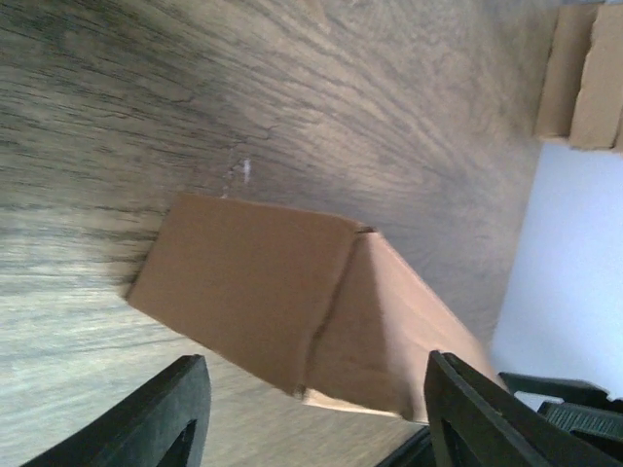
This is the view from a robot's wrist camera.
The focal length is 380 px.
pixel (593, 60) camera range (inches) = 20
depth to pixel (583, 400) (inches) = 10
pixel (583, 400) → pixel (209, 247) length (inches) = 10
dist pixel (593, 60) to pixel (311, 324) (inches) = 24
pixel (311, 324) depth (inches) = 4
